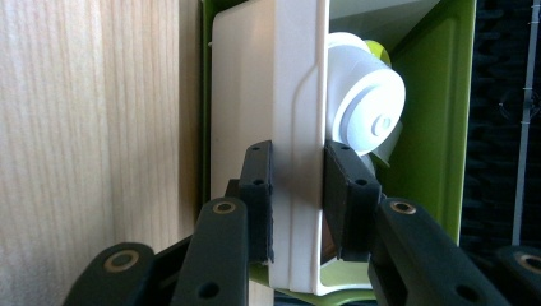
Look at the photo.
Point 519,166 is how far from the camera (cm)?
I'd say 198 cm.
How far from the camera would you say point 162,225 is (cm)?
11 cm or so.
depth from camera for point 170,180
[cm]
I'd estimate 12 cm.
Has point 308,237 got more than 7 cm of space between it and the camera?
Yes.
